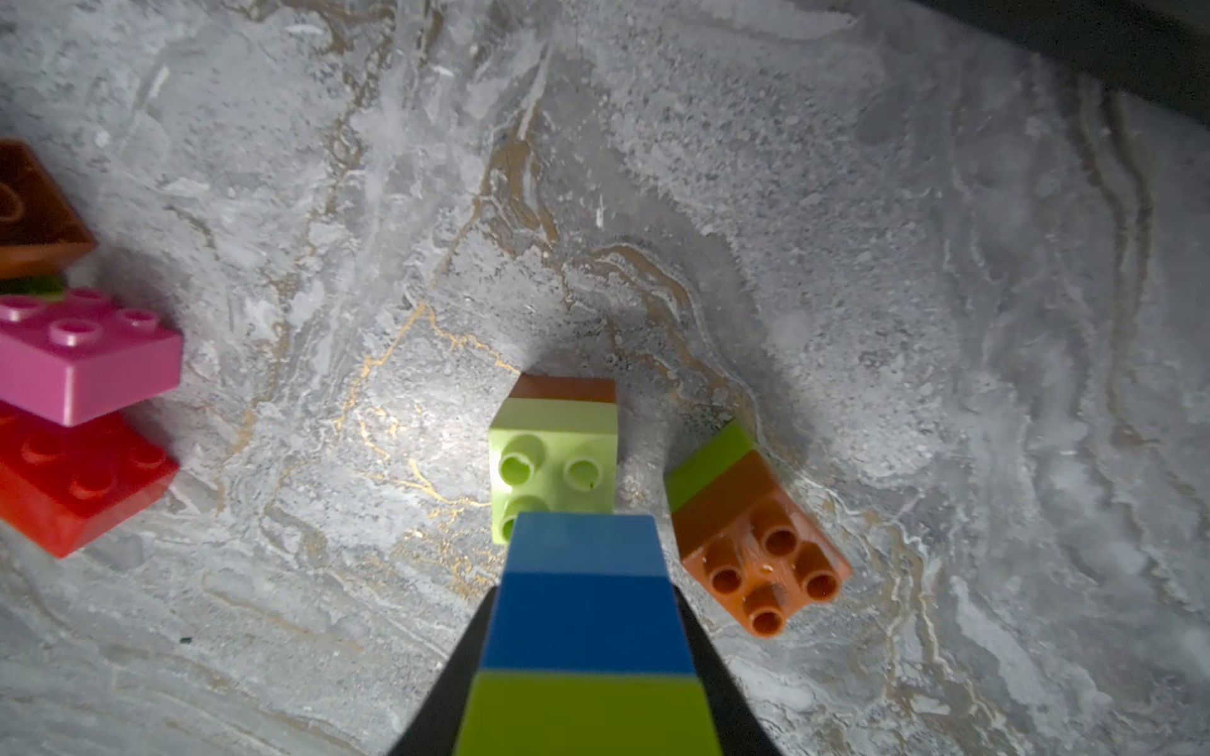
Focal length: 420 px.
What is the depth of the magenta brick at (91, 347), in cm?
12.7
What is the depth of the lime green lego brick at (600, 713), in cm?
5.7
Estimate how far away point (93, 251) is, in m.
0.135
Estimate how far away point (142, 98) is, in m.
0.121
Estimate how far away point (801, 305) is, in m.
0.127
